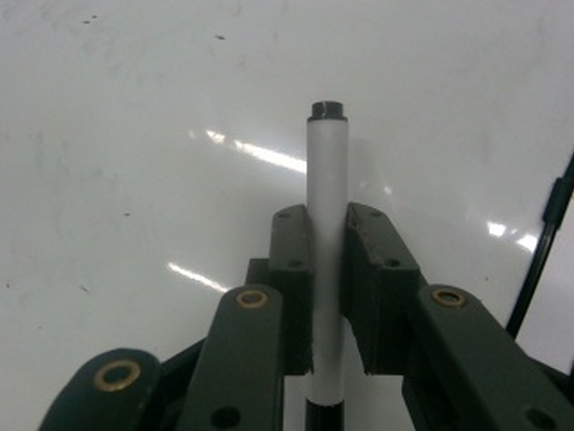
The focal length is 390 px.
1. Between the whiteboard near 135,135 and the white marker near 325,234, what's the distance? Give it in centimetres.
8.4
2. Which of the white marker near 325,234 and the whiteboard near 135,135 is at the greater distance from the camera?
whiteboard
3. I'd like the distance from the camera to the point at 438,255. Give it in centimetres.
10.9
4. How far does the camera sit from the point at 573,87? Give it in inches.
4.1
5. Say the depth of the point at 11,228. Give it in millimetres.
150
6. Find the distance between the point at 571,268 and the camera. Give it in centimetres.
24.0
